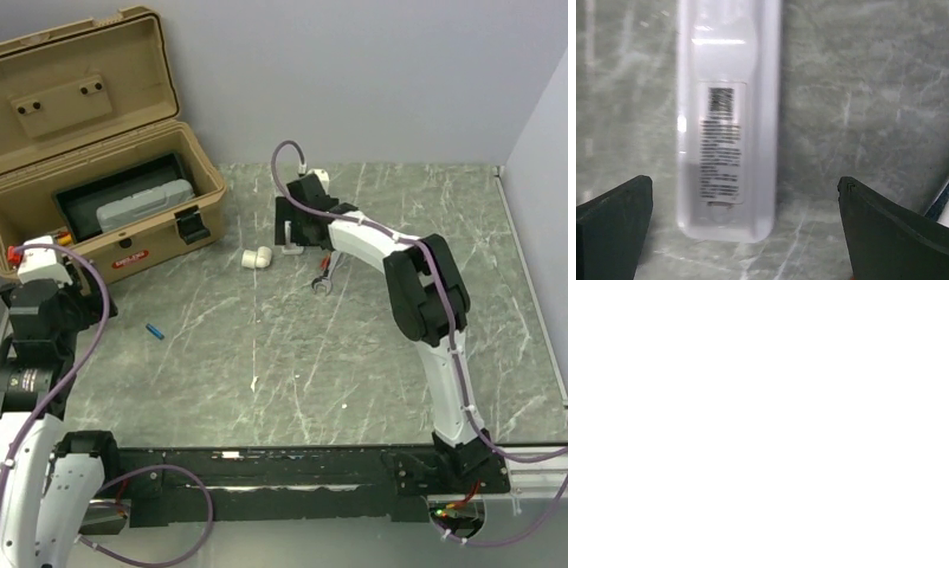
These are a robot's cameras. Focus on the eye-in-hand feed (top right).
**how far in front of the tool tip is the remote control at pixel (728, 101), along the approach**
1.4 inches

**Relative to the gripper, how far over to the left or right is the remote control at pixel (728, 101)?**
Left by 0.3 inches

